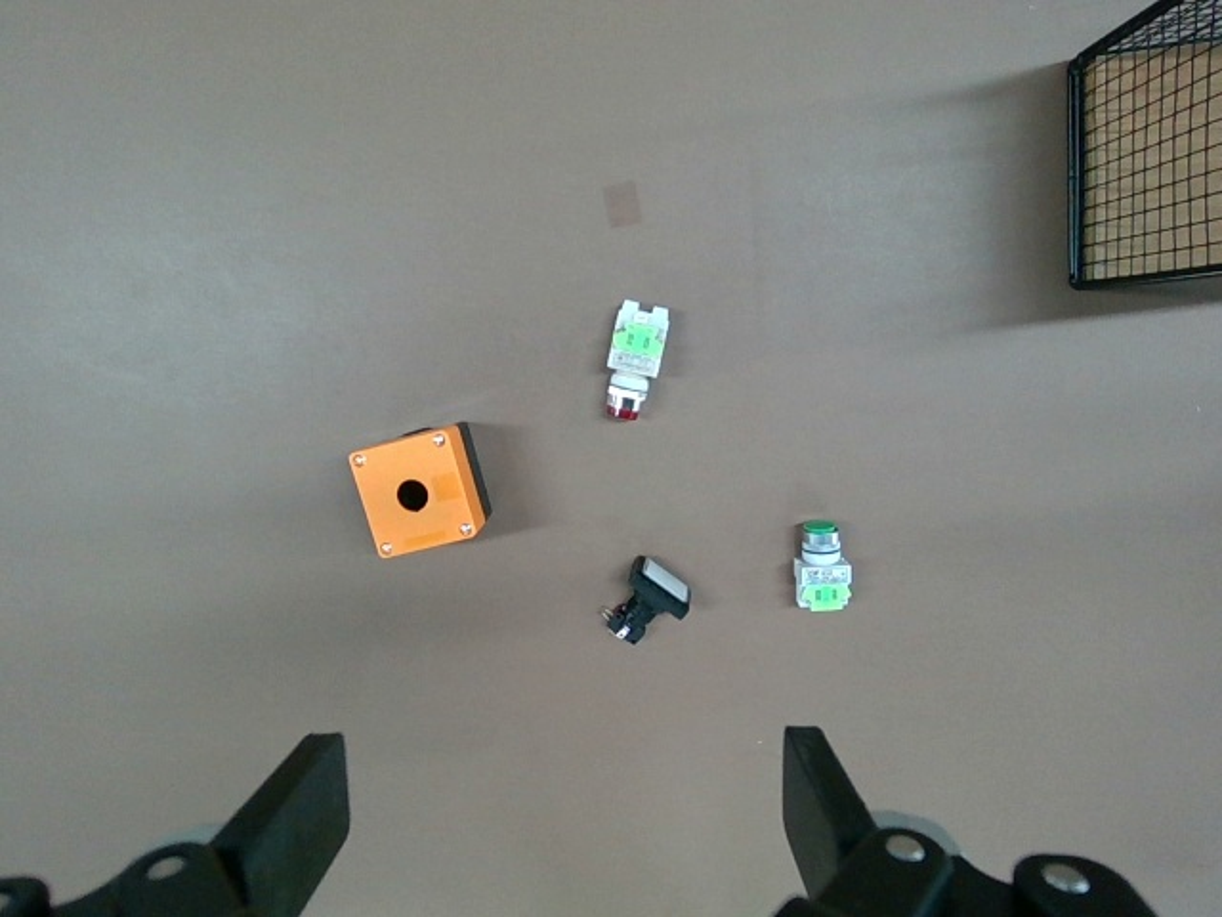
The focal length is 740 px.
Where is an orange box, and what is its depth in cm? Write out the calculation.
Location: (422, 488)
Edges: (363, 507), (479, 475)
Span in pixels = sqrt((479 - 363)^2 + (507 - 475)^2) = 120 px
Physical span: about 8.2 cm
Depth = focal length * physical span / span in pixels = 740 * 8.2 / 120 = 50.6 cm
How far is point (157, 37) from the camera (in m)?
0.52
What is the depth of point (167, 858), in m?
0.10
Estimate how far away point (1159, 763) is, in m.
0.60
